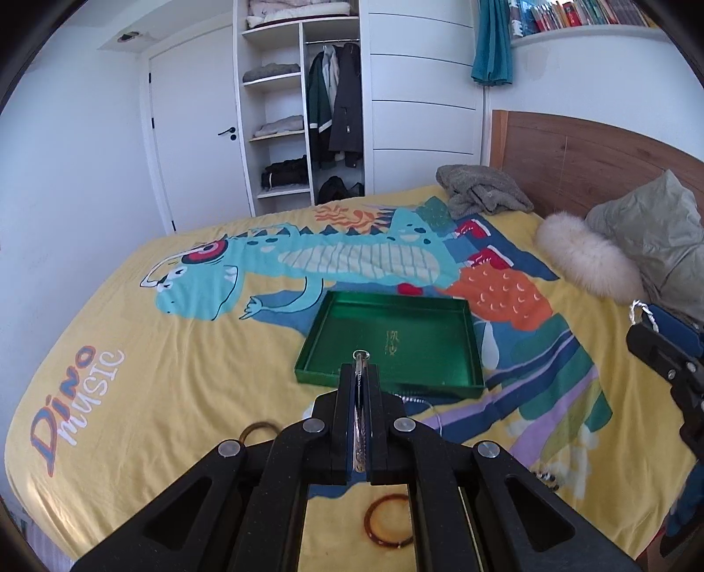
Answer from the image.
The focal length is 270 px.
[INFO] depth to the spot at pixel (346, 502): 276 mm
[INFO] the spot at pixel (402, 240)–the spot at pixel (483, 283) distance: 315 mm
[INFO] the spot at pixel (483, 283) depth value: 598 mm
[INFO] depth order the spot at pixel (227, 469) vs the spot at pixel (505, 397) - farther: The spot at pixel (505, 397)
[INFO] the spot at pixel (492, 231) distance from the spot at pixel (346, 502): 772 mm
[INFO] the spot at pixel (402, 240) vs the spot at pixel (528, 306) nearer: The spot at pixel (528, 306)
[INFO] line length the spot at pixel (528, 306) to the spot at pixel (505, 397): 220 mm
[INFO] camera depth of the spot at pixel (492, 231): 728 mm
